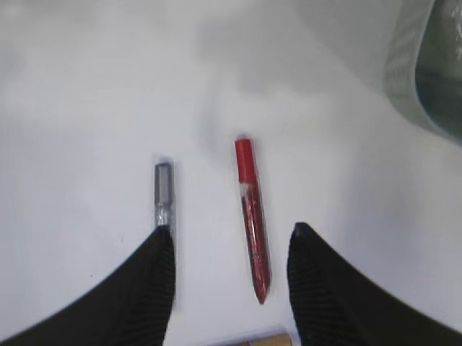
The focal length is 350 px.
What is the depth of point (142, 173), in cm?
27.9
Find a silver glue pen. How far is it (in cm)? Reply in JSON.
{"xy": [162, 194], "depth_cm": 26.8}
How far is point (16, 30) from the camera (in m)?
0.278
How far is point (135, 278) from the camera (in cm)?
8.4
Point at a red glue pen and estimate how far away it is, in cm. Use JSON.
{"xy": [250, 215], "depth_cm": 26.0}
